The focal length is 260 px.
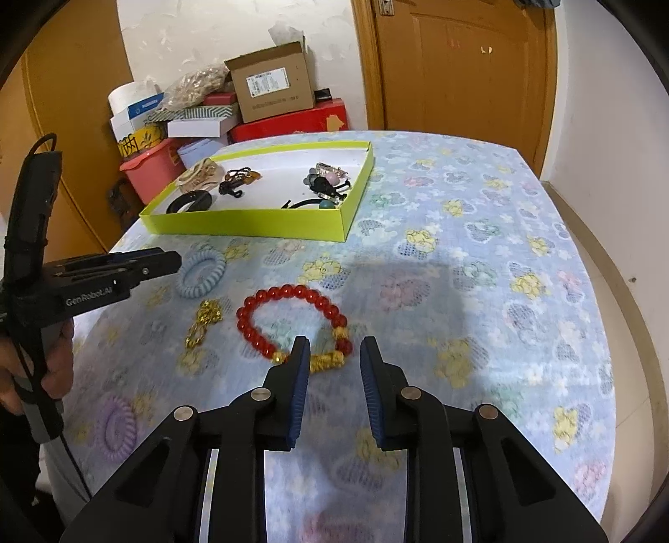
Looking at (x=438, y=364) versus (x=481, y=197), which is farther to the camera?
(x=481, y=197)

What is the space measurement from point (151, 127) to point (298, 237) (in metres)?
0.870

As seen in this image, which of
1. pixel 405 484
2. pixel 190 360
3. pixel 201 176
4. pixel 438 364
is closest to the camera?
pixel 405 484

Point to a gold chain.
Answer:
[205, 322]

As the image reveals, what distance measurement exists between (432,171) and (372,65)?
75.4cm

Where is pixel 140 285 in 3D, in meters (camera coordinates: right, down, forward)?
(-0.203, 0.005, 0.216)

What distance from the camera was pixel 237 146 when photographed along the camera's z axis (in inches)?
17.91

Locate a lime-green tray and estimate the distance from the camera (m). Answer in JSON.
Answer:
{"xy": [251, 220], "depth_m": 0.214}

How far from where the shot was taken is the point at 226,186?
0.960 feet

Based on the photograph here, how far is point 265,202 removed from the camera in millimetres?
266

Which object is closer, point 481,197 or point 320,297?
point 320,297

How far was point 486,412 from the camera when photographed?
0.063m

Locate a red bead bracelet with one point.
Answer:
[289, 322]

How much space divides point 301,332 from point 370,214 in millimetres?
129

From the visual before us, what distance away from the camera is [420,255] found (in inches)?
7.36

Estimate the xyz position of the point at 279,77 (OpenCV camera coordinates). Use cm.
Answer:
(-16.8, -63.7, 60.7)

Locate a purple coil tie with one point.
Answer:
(115, 422)

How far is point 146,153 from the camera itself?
2.031ft

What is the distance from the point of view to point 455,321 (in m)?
0.147

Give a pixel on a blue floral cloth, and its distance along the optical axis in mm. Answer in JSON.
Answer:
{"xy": [481, 259], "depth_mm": 175}

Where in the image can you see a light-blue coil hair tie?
(201, 272)

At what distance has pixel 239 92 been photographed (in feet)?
2.066

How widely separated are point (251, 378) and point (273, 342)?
27mm
